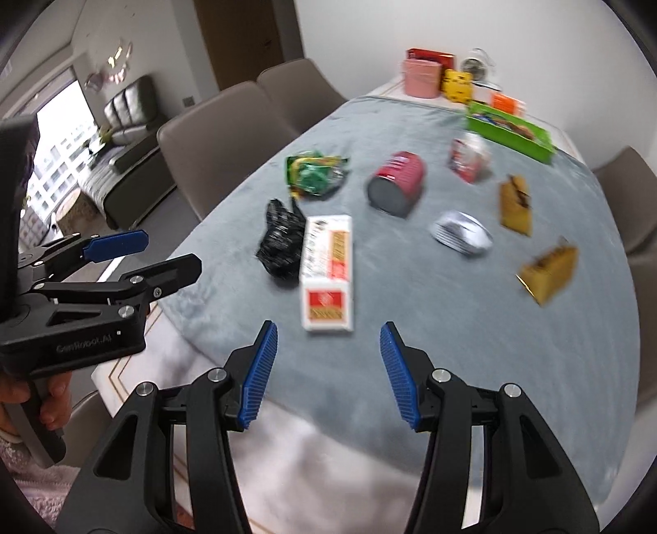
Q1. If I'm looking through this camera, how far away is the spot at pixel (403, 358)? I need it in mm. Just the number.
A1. 90

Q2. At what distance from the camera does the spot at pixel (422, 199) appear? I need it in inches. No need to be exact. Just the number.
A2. 14

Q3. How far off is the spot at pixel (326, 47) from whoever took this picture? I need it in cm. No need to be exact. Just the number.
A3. 88

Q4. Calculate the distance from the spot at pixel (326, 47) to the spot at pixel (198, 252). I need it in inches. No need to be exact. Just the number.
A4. 46

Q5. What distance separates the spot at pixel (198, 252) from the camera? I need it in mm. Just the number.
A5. 356

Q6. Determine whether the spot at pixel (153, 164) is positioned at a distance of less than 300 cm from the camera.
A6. Yes

